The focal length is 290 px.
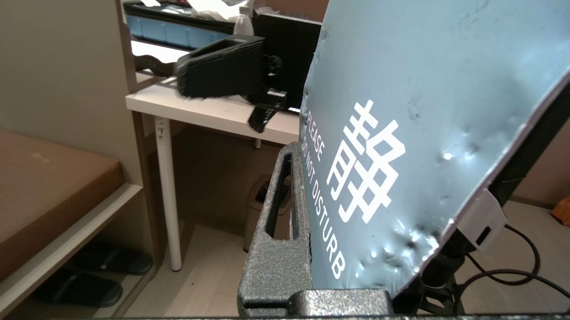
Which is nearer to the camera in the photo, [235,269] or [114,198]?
[114,198]

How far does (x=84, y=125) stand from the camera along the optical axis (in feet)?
2.615

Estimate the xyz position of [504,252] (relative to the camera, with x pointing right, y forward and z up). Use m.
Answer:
(1.121, 1.457, -0.432)

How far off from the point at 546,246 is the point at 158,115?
2081mm

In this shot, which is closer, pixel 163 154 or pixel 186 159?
pixel 163 154

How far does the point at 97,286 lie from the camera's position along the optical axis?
3.002ft

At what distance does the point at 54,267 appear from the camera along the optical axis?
62.2cm

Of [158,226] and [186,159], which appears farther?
[186,159]

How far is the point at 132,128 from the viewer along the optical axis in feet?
2.538

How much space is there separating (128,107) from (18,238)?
0.361 meters

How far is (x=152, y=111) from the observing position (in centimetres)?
72.1

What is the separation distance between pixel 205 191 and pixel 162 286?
0.576 meters

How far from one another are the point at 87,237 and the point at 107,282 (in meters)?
0.323

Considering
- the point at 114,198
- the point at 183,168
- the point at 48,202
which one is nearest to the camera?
the point at 48,202

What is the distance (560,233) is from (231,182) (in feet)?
6.648

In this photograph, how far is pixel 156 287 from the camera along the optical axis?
1049mm

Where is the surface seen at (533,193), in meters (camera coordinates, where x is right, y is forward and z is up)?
(1.667, 1.908, -0.168)

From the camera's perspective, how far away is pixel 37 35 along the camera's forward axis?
68.1cm

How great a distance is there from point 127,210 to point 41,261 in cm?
33.3

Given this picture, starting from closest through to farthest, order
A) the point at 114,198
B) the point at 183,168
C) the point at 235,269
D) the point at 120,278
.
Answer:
the point at 114,198
the point at 120,278
the point at 235,269
the point at 183,168

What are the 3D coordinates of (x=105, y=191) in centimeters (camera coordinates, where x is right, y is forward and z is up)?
(-50.4, 79.7, -6.5)

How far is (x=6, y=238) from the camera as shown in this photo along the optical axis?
0.556 meters

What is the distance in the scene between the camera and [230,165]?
1789 millimetres
